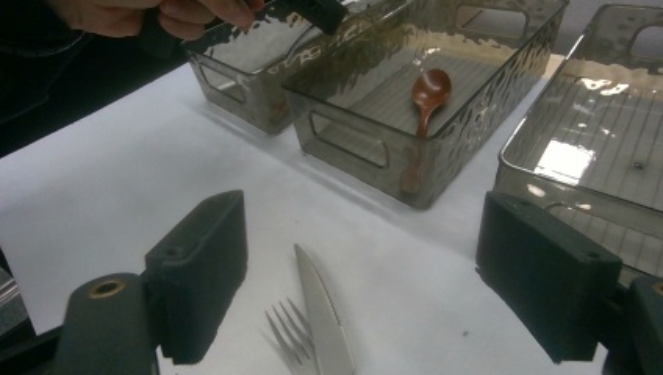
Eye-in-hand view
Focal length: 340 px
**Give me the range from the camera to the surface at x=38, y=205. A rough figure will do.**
About 36 cm.

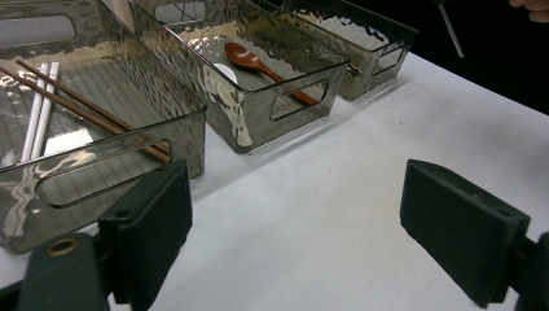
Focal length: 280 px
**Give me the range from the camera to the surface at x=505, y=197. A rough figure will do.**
About 31 cm.

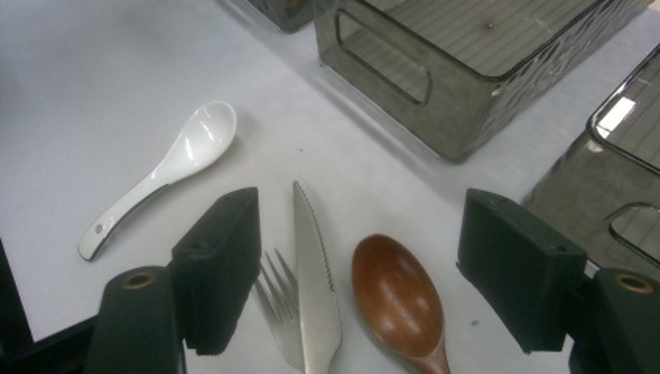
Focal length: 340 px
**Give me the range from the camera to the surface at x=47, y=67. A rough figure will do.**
About 31 cm.

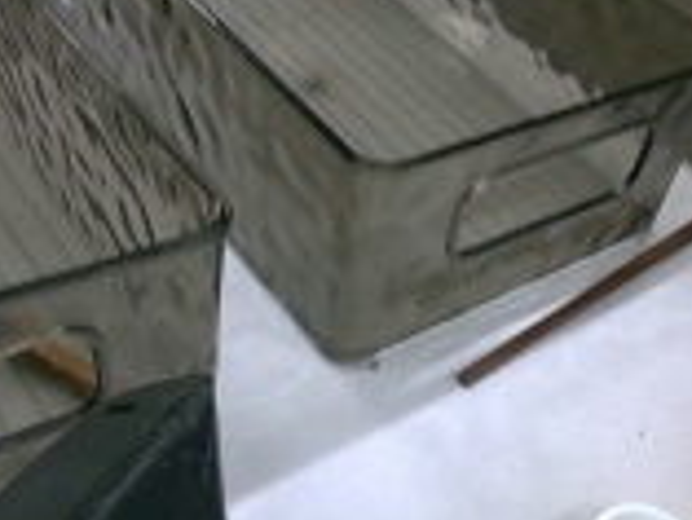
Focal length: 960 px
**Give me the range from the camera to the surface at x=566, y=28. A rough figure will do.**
About 37 cm.

